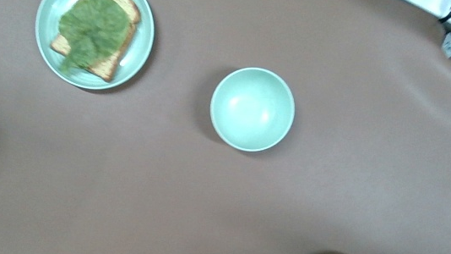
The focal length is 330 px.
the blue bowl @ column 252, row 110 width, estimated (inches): 5.4
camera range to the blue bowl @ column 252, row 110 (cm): 57.2
